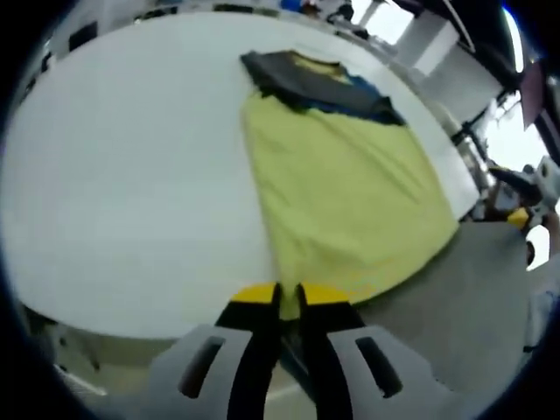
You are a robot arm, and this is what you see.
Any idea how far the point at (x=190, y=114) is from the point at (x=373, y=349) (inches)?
~9.2 in.
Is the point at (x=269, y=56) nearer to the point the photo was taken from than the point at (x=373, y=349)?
No.
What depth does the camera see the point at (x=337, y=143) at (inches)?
~8.2 in.
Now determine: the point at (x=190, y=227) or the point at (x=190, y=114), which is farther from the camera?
The point at (x=190, y=114).
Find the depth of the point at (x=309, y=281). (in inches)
~4.9 in.
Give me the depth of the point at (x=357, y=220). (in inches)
~6.6 in.
